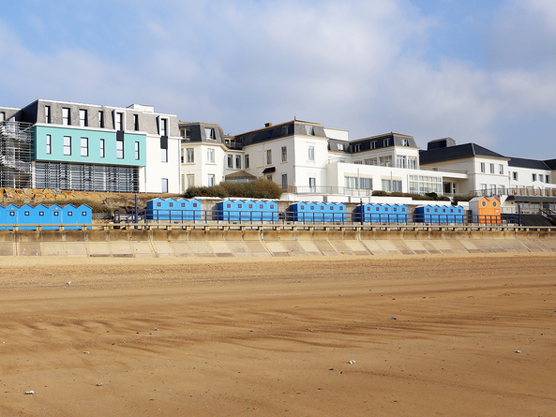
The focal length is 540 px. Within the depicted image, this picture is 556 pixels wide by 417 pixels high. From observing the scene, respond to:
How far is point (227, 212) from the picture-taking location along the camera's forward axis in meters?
40.3

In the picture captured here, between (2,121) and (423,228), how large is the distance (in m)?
37.8

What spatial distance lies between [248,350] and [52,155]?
4546 cm

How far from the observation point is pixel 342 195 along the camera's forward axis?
5740 centimetres

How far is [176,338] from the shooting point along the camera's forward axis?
8.72 meters

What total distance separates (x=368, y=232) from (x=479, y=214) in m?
18.8

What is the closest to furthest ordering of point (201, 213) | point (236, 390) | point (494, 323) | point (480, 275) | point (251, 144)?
point (236, 390) → point (494, 323) → point (480, 275) → point (201, 213) → point (251, 144)

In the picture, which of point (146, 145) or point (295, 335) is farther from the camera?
point (146, 145)

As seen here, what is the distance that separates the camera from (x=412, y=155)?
229 feet

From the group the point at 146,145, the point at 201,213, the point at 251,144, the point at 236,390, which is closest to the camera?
the point at 236,390

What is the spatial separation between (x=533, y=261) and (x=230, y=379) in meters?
32.4

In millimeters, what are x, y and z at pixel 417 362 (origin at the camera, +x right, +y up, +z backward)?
(1775, -1964, -7004)

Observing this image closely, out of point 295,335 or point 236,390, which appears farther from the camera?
point 295,335

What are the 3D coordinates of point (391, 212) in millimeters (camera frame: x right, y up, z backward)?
(10098, -333, -48931)

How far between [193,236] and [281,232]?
6.30 m

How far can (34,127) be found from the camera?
4762 centimetres

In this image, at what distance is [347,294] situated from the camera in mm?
16067

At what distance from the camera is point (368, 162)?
7015 cm

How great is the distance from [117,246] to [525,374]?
26.1 metres

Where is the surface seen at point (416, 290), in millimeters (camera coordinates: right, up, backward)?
(4440, -2624, -17637)

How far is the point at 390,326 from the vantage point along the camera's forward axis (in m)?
10.0

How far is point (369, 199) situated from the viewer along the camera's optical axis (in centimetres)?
5634

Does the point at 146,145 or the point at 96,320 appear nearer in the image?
the point at 96,320
